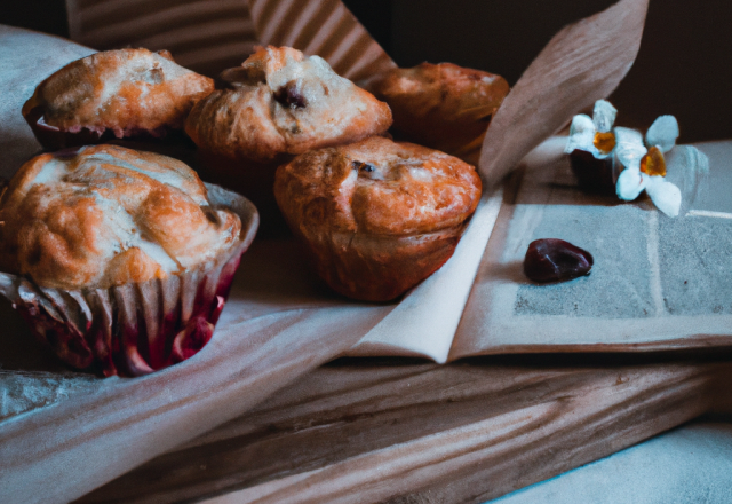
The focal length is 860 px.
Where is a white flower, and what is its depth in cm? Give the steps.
Pixel: (647, 164)
Edge pixels: (651, 125), (661, 211)
Apparent size = √((661 - 651)² + (211 - 125)²) = 87 px
True size ≈ 3.6 cm
Depth = focal length · true size / apparent size = 860 · 3.6 / 87 = 35.6 cm
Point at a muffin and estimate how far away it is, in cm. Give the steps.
Pixel: (277, 119)
Edge pixels: (199, 149), (361, 89)
Apparent size = √((361 - 199)² + (149 - 89)²) = 173 px
True size ≈ 6.1 cm
Depth = focal length · true size / apparent size = 860 · 6.1 / 173 = 30.3 cm
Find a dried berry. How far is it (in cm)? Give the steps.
Pixel: (556, 260)
Edge pixels: (524, 260), (593, 261)
Apparent size = √((593 - 524)² + (261 - 260)²) = 69 px
True size ≈ 2.4 cm
Depth = focal length · true size / apparent size = 860 · 2.4 / 69 = 29.9 cm
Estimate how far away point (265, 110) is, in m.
0.299
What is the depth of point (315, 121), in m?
0.302
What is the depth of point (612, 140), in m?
0.361
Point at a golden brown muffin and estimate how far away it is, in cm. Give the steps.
Pixel: (378, 213)
Edge pixels: (284, 213), (474, 211)
Apparent size = √((474 - 284)² + (213 - 211)²) = 190 px
True size ≈ 6.3 cm
Depth = focal length · true size / apparent size = 860 · 6.3 / 190 = 28.5 cm
